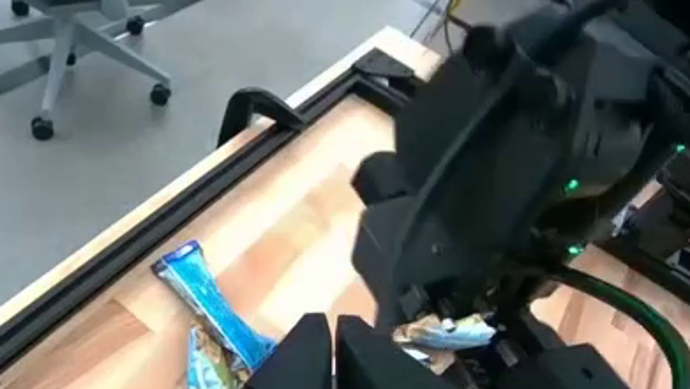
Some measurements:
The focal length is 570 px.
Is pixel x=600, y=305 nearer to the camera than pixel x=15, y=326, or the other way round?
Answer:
pixel x=15, y=326
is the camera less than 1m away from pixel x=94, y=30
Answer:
no
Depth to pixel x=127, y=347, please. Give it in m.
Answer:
0.39m
